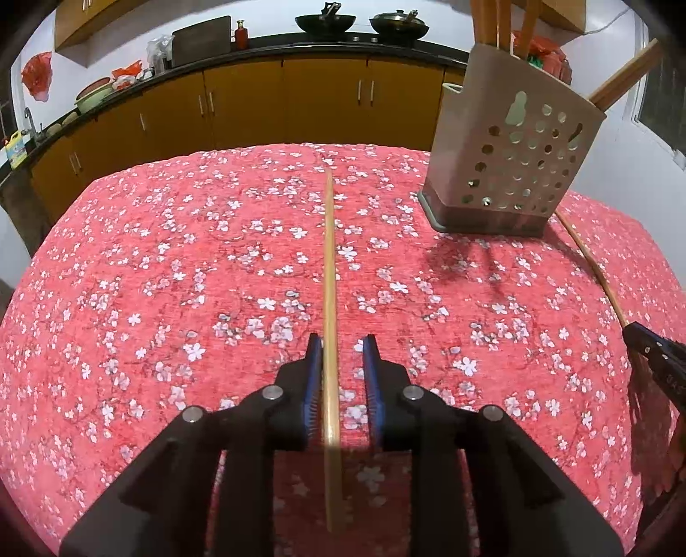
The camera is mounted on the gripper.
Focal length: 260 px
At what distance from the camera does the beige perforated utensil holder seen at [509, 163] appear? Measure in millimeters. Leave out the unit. 142
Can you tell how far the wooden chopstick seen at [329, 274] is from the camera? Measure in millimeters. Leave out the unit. 149
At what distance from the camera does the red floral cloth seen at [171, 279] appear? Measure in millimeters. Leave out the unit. 150
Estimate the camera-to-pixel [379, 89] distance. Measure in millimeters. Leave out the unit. 972
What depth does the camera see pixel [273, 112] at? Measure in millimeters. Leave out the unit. 1027
